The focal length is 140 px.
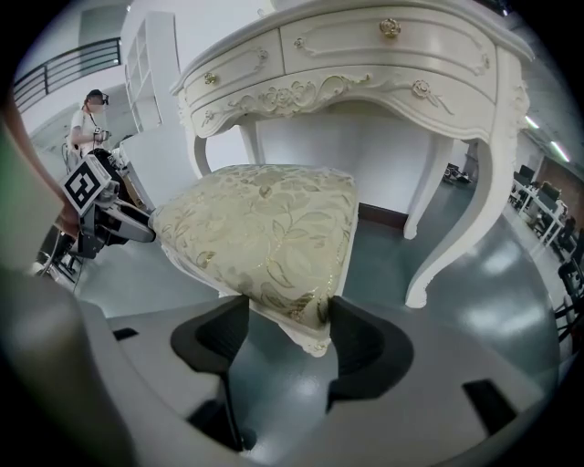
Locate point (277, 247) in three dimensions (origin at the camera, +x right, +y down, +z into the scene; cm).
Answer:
(-1.0, 1.2, 10.1)

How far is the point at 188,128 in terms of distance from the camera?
0.379m

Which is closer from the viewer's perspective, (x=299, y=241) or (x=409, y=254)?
(x=299, y=241)

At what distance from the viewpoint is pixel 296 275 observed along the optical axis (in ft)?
0.293

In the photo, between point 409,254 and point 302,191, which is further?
point 409,254

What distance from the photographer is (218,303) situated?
0.067 metres

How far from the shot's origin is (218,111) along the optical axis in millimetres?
282

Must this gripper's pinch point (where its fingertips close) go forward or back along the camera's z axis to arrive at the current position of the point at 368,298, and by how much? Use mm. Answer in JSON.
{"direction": "forward", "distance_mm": 353}

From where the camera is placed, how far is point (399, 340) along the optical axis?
37 millimetres

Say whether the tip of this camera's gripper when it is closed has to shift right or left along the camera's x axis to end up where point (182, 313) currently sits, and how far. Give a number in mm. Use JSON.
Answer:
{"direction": "left", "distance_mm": 45}

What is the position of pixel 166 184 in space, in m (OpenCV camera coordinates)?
(-1.068, -0.405, 0.904)

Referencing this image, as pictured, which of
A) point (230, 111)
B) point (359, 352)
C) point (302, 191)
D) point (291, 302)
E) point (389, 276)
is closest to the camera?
point (359, 352)

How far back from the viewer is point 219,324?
0.056 metres

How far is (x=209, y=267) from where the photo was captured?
0.099m

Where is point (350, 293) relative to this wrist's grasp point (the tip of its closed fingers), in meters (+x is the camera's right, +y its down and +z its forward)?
(0.243, 0.190, 0.386)

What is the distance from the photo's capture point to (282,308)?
3.20 inches

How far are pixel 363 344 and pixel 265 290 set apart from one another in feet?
0.216

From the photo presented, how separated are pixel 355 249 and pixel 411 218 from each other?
0.316 metres

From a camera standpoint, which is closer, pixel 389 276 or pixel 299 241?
pixel 299 241

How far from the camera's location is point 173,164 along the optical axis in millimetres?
885

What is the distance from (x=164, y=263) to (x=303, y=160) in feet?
3.467

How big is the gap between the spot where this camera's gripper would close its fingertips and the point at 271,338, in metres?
0.420

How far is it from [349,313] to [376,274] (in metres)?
0.586

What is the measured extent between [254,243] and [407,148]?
0.715 m

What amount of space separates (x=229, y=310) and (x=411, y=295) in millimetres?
558

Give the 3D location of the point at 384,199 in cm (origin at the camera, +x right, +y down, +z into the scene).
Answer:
(49.0, -17.1, 63.1)

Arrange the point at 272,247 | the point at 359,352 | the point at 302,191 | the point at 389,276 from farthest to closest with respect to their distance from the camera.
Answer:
the point at 389,276 > the point at 302,191 > the point at 272,247 > the point at 359,352
